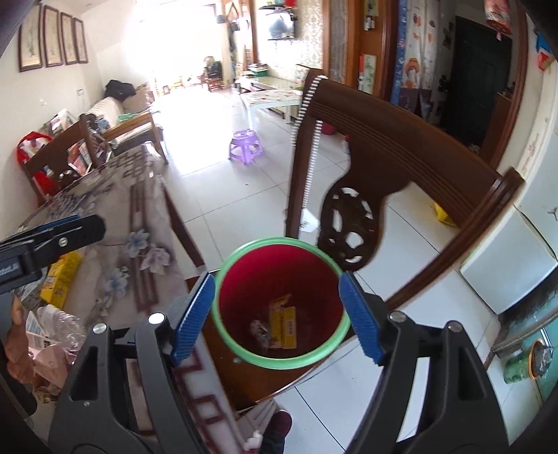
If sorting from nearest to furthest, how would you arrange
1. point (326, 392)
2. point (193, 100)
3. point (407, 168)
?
point (407, 168) < point (326, 392) < point (193, 100)

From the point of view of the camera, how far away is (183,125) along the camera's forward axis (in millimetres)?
2629

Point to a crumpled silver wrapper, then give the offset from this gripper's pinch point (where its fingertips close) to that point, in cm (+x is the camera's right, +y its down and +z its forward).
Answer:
[260, 332], offset (-4.4, 24.9, 35.9)

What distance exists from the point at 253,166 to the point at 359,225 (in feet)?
4.975

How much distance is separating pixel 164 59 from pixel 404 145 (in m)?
5.415

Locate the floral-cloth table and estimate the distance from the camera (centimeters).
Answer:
(115, 196), 43.0 centimeters

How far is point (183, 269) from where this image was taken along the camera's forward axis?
1.116m

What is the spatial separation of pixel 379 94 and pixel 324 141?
75.1 cm

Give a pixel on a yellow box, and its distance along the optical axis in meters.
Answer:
(284, 327), 0.491 meters

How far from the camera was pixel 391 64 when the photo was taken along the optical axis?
1330mm

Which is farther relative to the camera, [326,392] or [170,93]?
[170,93]

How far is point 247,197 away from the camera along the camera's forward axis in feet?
4.950

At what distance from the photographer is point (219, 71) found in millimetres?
3837

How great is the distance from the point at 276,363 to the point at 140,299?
0.219 metres

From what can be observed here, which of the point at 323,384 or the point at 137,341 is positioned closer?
the point at 137,341

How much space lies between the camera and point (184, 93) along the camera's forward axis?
13.804 ft

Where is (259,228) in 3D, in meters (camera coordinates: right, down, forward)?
(-0.105, 0.060, 1.304)

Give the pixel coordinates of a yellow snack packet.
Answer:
[61, 276]

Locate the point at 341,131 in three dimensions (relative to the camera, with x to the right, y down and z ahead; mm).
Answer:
(112, -153, 342)

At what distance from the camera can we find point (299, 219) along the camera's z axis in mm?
580

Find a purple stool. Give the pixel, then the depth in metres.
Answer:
(246, 147), 1.748 metres

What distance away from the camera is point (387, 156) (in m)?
0.275
